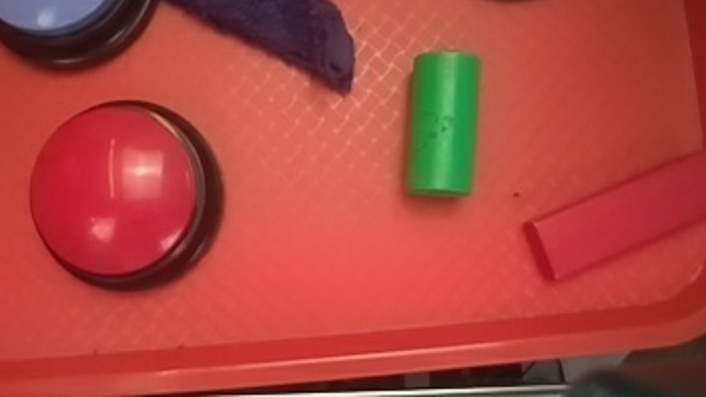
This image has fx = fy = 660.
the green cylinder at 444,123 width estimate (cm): 3.0
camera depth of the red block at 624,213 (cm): 30.0
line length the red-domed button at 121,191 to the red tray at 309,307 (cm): 9.8
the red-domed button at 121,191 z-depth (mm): 275
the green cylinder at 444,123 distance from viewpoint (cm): 28.6
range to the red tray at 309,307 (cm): 30.4
